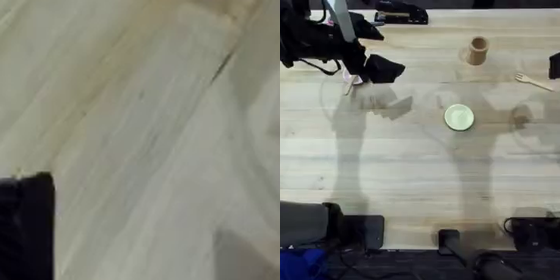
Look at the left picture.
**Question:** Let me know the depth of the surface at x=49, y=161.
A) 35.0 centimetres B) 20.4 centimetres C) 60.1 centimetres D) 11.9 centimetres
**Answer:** A

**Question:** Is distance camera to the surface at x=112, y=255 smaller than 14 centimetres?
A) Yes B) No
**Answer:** B

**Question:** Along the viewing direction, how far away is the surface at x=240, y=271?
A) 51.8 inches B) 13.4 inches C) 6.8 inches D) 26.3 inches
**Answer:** B

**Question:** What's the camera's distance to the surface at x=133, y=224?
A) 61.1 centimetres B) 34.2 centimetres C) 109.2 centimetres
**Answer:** B

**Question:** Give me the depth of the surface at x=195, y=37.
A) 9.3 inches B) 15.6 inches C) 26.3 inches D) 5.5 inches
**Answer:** B

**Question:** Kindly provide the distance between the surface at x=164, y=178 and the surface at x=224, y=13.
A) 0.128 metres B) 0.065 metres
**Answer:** A

